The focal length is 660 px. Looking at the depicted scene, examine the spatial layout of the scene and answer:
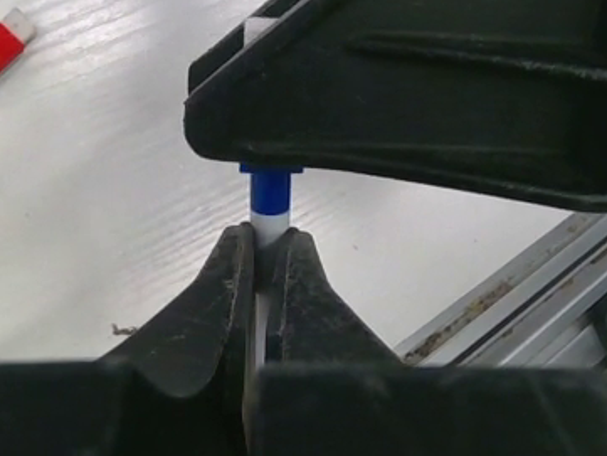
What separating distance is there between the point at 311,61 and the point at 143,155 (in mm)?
142

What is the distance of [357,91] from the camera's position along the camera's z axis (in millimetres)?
116

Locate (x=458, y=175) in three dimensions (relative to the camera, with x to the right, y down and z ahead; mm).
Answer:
(28, -9, 118)

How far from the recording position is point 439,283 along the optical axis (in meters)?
0.308

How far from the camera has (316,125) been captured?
0.391 feet

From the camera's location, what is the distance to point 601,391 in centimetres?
3.4

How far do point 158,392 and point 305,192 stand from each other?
0.767 feet

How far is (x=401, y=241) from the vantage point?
0.974 ft

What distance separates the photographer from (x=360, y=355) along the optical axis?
80 mm

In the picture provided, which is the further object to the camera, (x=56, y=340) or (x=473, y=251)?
(x=473, y=251)

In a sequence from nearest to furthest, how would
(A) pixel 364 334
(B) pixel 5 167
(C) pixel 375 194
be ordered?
(A) pixel 364 334 < (B) pixel 5 167 < (C) pixel 375 194

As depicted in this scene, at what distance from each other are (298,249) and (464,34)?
50 millimetres

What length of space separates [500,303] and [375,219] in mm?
98

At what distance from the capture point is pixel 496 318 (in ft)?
1.130

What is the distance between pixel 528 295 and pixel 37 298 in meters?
0.246

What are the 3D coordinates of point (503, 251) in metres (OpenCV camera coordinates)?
(0.098, 0.011, 0.325)

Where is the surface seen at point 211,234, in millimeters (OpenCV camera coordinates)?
(-36, 2, 257)

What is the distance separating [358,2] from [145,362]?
6.8cm

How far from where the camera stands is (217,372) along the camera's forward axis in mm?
72

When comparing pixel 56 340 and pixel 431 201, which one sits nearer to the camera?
pixel 56 340

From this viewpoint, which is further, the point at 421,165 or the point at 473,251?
the point at 473,251

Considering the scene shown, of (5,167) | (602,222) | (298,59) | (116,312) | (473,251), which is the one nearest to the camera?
(298,59)

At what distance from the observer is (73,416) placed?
0.034 metres
